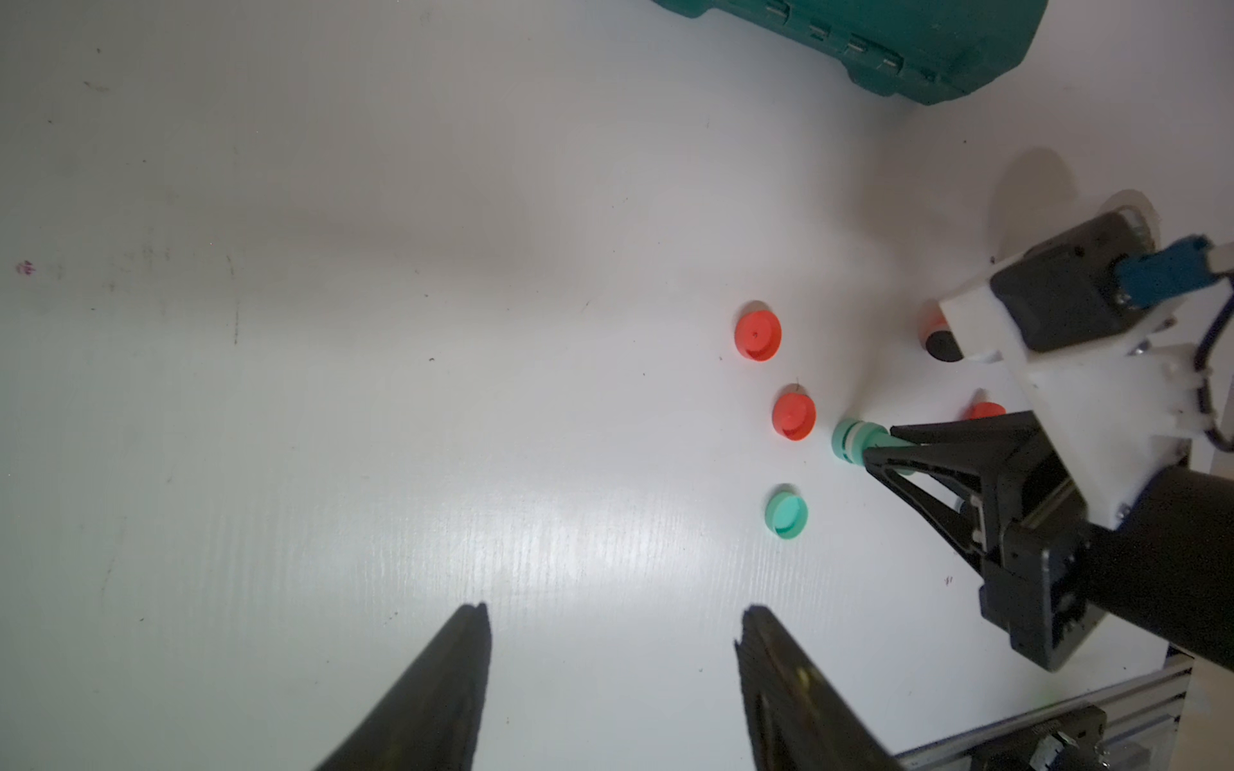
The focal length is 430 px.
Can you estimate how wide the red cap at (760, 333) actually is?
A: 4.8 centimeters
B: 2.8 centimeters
B
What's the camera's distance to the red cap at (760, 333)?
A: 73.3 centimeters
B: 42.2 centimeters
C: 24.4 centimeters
C
